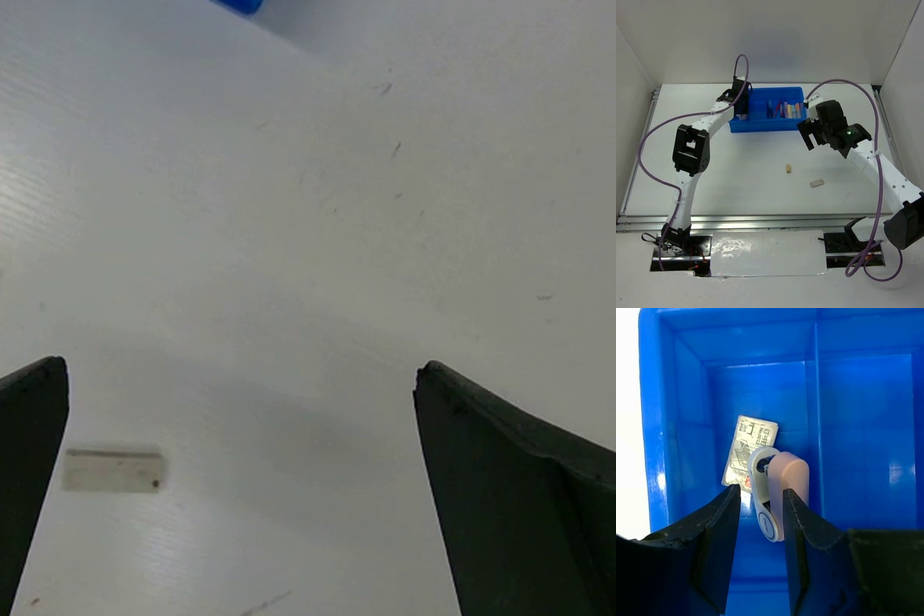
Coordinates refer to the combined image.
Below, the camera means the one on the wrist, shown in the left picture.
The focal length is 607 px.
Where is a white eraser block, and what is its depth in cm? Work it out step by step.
Position in the image: (114, 471)
Endpoints: (64, 470), (165, 472)
Apparent span = √((165 − 64)² + (472 − 470)²) = 101 px
Actual span ≈ 5.6 cm
Distance = focal length × actual span / apparent span = 607 × 5.6 / 101 = 33.7 cm
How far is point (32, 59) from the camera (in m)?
0.319
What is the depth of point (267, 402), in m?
0.368
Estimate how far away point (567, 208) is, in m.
0.413
